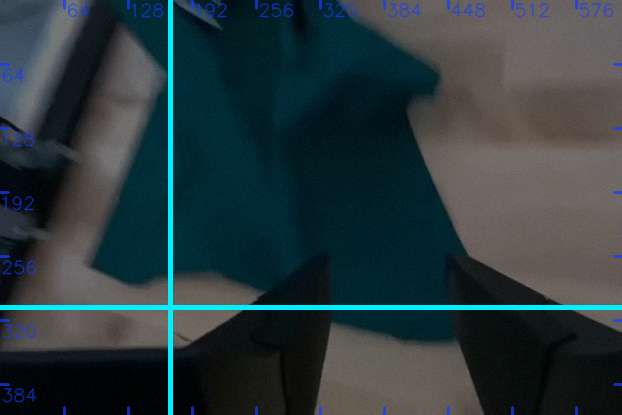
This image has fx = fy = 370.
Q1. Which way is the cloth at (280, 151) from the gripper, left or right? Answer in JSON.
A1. {"estimate": "left"}

